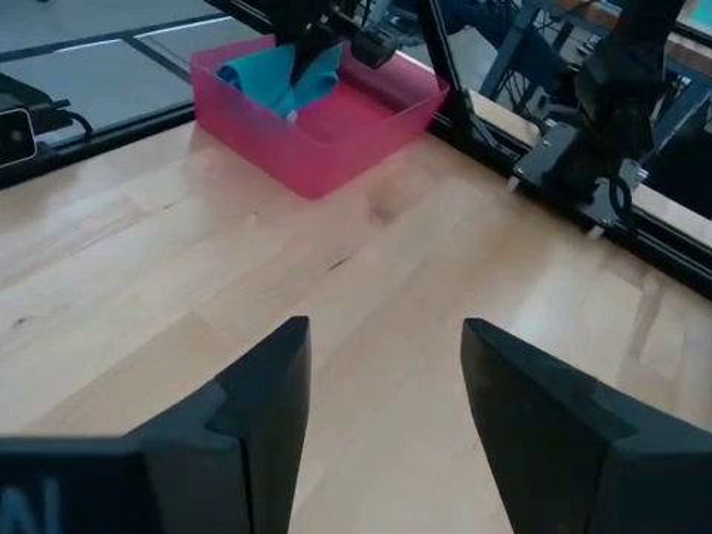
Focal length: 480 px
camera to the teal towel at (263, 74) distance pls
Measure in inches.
19.1 inches

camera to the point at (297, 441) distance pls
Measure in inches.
3.6 inches

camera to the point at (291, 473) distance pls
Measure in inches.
3.5 inches

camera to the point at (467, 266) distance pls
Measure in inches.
18.3 inches

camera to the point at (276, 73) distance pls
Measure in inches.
19.5 inches

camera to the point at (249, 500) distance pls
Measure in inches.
2.4 inches

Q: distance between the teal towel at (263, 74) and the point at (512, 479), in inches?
18.9 inches

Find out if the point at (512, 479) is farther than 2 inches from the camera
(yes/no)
yes

